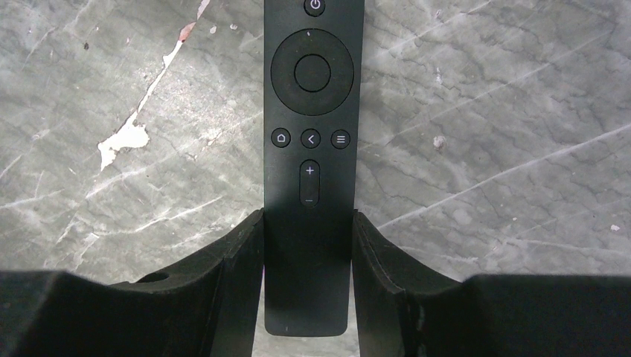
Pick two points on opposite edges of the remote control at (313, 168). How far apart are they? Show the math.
Actual size ~ 3.8 cm
Edges: (264, 168), (355, 168)
Size in the image = 355 - 264 = 91 px
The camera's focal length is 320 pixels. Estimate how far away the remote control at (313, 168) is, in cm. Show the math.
Distance from the camera = focal length * actual size / size in the image = 320 * 3.8 / 91 = 13.4 cm
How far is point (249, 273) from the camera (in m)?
0.101
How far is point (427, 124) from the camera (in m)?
0.146
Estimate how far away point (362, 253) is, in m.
0.093
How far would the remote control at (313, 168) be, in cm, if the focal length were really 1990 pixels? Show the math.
Distance from the camera = focal length * actual size / size in the image = 1990 * 3.8 / 91 = 83.1 cm
